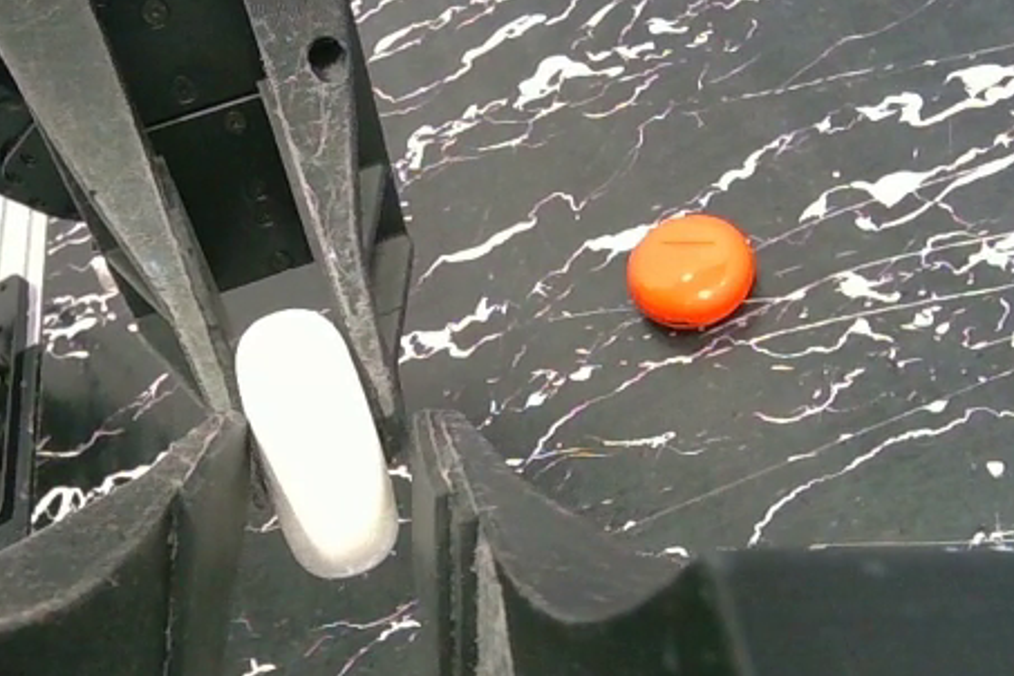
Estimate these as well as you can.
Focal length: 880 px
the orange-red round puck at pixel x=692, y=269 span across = 0.048 metres.
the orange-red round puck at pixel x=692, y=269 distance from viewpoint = 0.345 metres.
